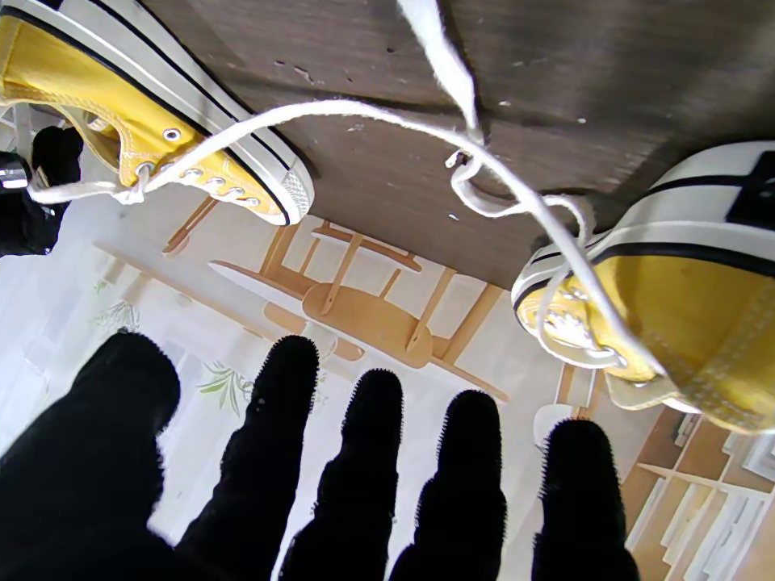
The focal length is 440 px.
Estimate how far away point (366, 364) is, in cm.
47.6
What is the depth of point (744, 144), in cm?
11.3
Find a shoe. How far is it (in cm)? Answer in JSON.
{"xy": [725, 261], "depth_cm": 10.7}
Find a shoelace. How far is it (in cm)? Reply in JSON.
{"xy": [474, 200], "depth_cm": 22.4}
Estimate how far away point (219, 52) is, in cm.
21.1
